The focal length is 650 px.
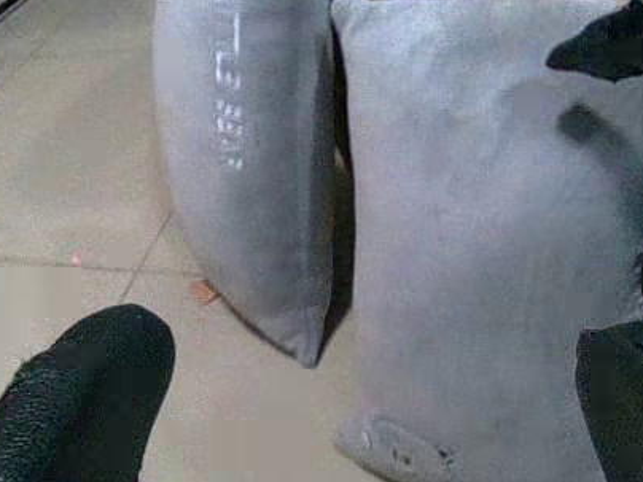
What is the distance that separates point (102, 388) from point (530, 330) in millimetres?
379

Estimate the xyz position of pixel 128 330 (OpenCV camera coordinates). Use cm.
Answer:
(-2.7, 1.2, 9.0)

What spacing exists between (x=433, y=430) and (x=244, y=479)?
234 millimetres

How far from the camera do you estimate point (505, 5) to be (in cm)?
40.9

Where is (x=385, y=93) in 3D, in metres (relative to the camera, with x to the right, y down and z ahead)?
(0.043, -0.098, 0.440)

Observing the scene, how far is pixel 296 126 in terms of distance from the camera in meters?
0.56

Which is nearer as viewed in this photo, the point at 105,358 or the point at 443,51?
the point at 105,358

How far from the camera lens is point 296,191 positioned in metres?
0.60

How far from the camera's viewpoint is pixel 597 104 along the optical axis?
368mm

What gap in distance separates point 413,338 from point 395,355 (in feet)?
0.09

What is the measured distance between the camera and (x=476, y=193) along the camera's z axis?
1.335 feet

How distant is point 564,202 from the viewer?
381 mm

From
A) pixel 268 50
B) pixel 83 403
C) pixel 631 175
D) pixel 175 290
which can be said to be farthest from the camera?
pixel 175 290

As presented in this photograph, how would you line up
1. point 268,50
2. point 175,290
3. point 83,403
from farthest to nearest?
point 175,290 > point 268,50 > point 83,403

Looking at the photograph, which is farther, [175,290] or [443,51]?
[175,290]

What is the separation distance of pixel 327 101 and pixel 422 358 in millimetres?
238

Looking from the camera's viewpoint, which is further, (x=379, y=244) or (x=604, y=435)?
(x=379, y=244)

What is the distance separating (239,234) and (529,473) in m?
0.33

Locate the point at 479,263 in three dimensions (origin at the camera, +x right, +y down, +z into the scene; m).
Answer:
(0.102, 0.014, 0.416)

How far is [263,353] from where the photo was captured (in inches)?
28.69

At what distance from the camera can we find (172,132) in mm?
630

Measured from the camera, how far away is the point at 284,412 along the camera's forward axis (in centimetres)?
67.0

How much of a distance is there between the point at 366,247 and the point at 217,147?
0.592 ft
